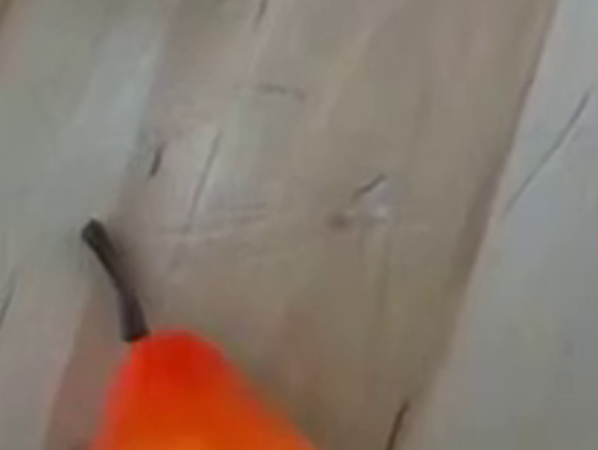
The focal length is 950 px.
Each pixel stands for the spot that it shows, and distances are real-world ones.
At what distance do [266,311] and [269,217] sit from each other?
1.1 centimetres

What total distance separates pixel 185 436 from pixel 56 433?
0.026m

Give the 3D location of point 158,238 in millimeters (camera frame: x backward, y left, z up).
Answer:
(-111, 17, -1)

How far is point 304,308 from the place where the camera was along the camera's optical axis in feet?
0.379

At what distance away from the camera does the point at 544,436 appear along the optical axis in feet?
0.407

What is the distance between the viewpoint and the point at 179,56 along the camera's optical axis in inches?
4.42

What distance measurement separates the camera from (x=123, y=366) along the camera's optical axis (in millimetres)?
105

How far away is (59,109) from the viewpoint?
0.108m

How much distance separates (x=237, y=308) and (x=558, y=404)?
43mm

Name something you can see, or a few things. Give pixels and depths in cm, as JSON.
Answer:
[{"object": "thin dark stem", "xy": [123, 296], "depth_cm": 10.8}]

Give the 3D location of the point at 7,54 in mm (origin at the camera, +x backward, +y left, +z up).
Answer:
(-106, 33, 20)

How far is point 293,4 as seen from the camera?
11.7 centimetres

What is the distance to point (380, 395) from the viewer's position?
118mm

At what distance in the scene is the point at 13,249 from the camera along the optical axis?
106 millimetres
